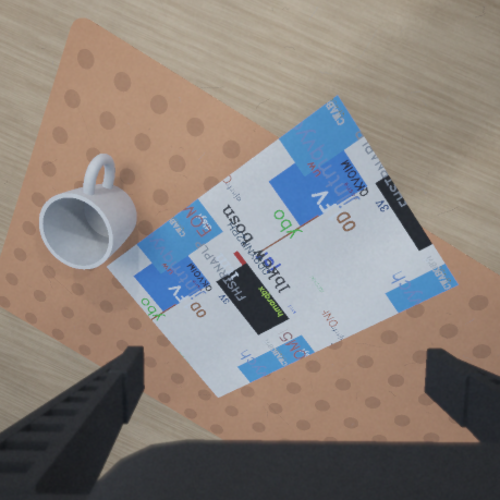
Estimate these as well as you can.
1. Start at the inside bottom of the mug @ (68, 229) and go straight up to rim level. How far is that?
Approximately 6.2 centimetres.
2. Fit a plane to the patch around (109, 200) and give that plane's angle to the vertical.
Approximately 4 degrees.
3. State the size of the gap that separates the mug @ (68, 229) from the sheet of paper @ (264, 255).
Approximately 1.2 centimetres.
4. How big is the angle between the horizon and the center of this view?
Approximately 66 degrees.
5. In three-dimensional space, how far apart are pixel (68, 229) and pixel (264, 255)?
Approximately 20.1 centimetres.
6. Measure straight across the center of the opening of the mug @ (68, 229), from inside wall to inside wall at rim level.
Approximately 6.6 centimetres.
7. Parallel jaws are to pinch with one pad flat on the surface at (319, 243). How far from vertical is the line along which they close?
Approximately 0 degrees.
